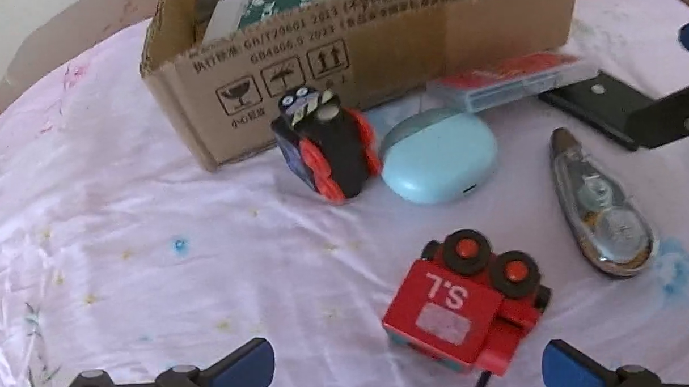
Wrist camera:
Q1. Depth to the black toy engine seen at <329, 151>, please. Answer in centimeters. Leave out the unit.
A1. 16.8

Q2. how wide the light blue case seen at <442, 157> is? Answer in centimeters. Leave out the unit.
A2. 5.5

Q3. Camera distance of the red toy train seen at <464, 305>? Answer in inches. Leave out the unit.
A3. 5.7

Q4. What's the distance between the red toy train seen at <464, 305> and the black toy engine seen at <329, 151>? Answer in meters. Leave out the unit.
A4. 0.082

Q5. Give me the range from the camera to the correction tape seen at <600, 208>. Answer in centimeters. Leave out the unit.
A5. 18.4

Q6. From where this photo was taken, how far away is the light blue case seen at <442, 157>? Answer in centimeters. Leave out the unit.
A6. 18.9

